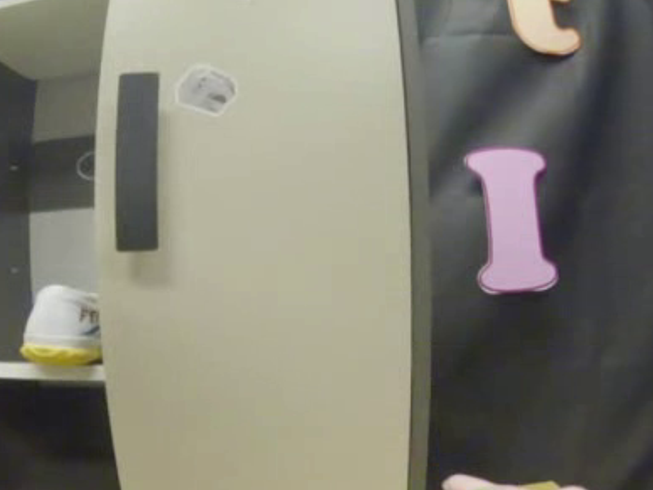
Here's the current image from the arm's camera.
From the lens, the shoe cabinet @ 36,27 is about 21.2 inches away.
From the lens, the dark handle @ 137,162 is about 14.6 inches away.
From the lens, the white shoe @ 63,325 is about 17.1 inches away.
From the lens, the spot at 308,484 is about 16.3 inches away.
From the lens, the spot at 206,463 is about 15.5 inches away.
From the lens, the spot at 354,123 is about 17.3 inches away.
The spot at 524,71 has a depth from the camera of 40.1 inches.
Measured point to point, the shoe cabinet @ 36,27 and the dark handle @ 137,162 are 14.2 inches apart.
